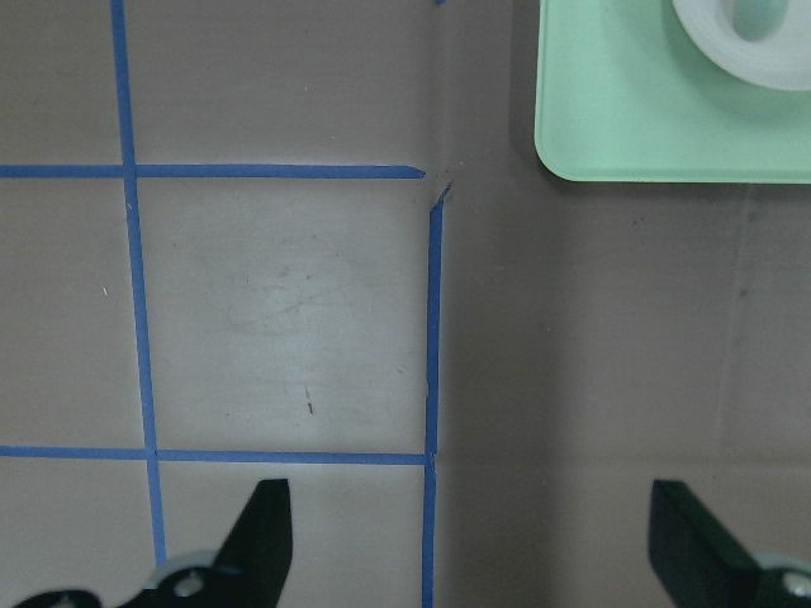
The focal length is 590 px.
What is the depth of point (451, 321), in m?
0.485
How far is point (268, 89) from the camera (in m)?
0.451
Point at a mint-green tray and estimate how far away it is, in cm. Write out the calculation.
Location: (635, 107)
Opposite edges: (537, 91), (783, 91)
Span in the image = 783 - 537 = 246 px
True span: about 18.7 cm
Depth = focal length * true span / span in the image = 590 * 18.7 / 246 = 44.8 cm
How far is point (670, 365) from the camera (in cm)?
49.0
